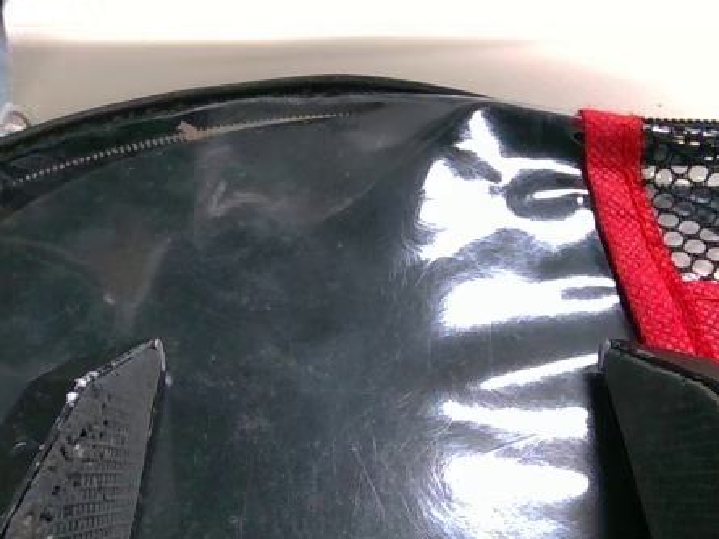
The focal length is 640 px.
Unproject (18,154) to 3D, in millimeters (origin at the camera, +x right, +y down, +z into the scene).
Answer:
(-74, -25, 134)

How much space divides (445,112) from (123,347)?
8.7 centimetres

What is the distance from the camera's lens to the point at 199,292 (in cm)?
11.8

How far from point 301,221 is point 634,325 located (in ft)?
0.218

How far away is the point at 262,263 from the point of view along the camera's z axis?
0.123m

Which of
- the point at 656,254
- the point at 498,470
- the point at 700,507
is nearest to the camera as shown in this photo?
the point at 700,507

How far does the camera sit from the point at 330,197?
0.135 meters

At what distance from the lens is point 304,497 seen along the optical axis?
0.093 metres

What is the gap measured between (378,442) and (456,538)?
0.018 m

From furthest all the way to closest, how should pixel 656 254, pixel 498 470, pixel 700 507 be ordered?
pixel 656 254 > pixel 498 470 > pixel 700 507

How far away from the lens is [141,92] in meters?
0.182

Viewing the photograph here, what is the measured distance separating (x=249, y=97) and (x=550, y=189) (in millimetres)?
72

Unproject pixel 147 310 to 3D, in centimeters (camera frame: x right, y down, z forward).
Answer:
(-3.9, 0.8, 11.5)

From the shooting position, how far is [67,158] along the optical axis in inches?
5.45

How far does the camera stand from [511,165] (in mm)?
137

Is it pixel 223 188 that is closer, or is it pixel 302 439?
pixel 302 439

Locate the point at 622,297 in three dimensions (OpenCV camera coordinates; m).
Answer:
(0.048, 0.005, 0.120)

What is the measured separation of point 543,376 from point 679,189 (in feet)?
0.185

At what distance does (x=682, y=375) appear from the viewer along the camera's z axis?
81mm

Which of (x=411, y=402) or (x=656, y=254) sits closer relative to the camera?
(x=411, y=402)

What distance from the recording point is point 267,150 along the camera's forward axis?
0.469 ft

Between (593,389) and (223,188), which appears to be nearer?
(593,389)

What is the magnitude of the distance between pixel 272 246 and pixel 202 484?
1.97 inches
